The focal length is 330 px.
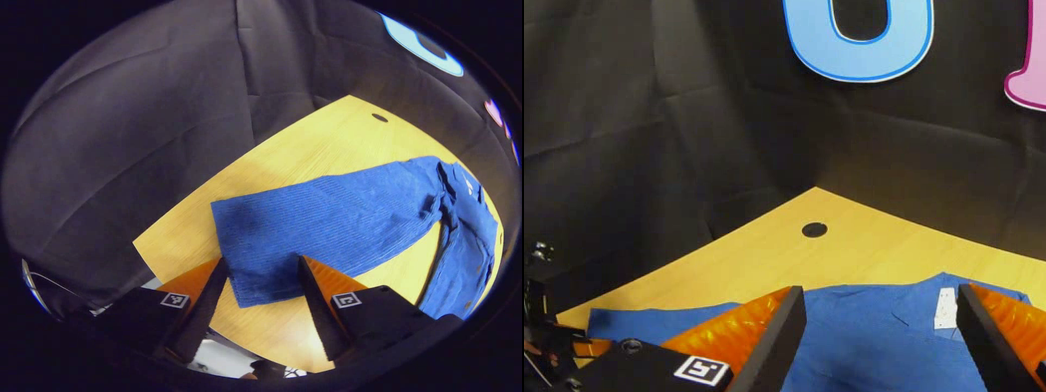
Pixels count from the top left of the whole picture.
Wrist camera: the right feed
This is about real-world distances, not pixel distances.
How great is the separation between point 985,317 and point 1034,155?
15.24 inches

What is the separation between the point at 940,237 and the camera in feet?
1.91

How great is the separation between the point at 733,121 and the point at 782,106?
20.4 centimetres

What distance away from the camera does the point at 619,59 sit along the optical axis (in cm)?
71.5

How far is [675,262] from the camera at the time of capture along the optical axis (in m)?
0.68

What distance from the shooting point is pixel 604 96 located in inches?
29.28

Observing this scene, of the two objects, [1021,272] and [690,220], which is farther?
[690,220]

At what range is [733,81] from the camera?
0.80 metres

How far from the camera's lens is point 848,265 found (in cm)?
58.1

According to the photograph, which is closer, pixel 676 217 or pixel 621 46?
pixel 621 46

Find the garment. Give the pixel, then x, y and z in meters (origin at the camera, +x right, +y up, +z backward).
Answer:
[873, 375], at (0.093, -0.275, -0.353)

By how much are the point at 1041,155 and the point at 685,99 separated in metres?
0.83

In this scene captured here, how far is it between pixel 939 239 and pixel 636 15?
968 millimetres

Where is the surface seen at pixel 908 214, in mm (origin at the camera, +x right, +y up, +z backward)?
(259, -48, -646)

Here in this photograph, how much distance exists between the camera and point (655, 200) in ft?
3.00

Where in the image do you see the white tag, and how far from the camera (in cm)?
(946, 308), 42.9 cm

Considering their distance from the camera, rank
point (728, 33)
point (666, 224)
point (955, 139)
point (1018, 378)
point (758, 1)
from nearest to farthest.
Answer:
point (1018, 378), point (955, 139), point (758, 1), point (728, 33), point (666, 224)

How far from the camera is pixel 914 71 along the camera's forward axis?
420mm

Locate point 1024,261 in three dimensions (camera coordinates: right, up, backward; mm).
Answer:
(424, -158, -458)
